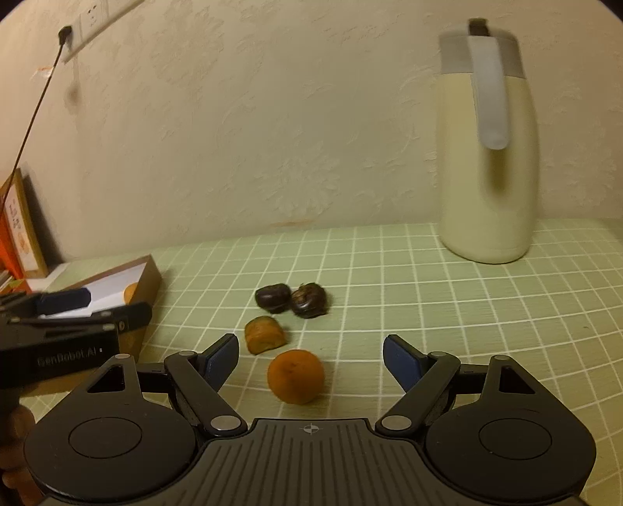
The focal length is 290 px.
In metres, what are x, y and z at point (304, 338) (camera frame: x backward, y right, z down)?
(-0.269, -0.006, 0.067)

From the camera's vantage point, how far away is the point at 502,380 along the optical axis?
0.241 ft

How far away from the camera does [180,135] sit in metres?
0.42

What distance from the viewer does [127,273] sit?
0.40 meters

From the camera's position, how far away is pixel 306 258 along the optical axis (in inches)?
15.30

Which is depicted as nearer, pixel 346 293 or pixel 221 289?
pixel 346 293

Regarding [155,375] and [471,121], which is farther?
[471,121]

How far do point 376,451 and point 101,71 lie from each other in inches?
26.08

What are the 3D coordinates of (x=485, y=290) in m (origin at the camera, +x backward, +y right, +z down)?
(-0.269, 0.185, 0.024)

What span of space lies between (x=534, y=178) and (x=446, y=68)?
15.3 cm

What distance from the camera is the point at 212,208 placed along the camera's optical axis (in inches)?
19.25

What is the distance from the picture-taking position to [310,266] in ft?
1.22

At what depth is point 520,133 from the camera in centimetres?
21.0

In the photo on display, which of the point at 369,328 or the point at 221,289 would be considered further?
the point at 221,289

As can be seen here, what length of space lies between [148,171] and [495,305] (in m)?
0.58

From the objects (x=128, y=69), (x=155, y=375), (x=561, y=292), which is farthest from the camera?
(x=128, y=69)

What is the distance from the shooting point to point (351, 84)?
34.0 centimetres

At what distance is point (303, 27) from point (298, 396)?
43.6cm

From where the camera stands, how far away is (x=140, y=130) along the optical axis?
42.0 cm

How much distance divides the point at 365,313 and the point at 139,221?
1.651 ft

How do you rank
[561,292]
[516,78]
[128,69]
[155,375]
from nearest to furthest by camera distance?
[155,375] < [516,78] < [561,292] < [128,69]

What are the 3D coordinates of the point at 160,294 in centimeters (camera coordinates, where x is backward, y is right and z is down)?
(-38.7, -22.2, 3.9)

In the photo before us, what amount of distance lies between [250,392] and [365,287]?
16.3 centimetres
